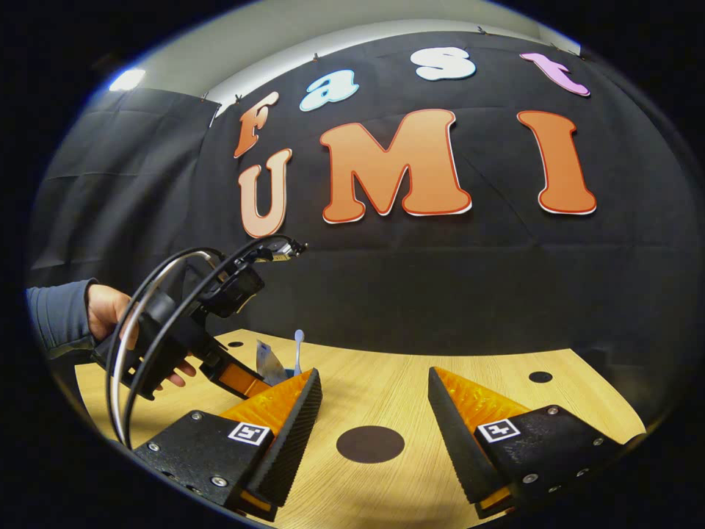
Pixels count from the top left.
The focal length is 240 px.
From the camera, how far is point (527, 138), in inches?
13.5 in
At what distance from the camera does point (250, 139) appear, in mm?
743 mm
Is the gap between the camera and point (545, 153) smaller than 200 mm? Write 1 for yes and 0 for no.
0
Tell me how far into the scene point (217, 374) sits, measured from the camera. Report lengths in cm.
22.3 cm
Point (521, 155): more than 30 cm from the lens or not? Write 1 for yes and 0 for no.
1
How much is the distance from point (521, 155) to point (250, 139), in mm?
907 mm
